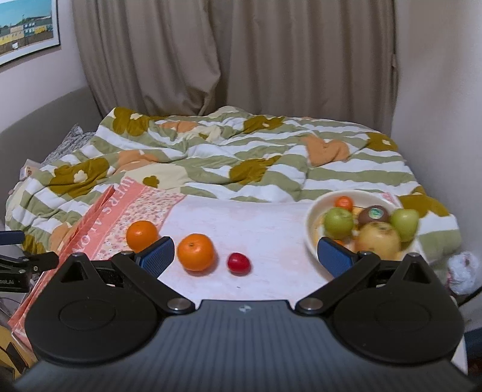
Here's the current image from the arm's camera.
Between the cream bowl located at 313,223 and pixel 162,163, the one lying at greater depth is pixel 162,163.
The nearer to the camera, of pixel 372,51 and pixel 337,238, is pixel 337,238.
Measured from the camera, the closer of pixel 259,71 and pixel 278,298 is pixel 278,298.
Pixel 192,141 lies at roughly 101.9 centimetres from the camera.
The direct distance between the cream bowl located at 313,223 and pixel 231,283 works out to 16.8 centimetres.
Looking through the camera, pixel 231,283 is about 29.9 centimetres away.
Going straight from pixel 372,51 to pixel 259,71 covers 74.5 centimetres.
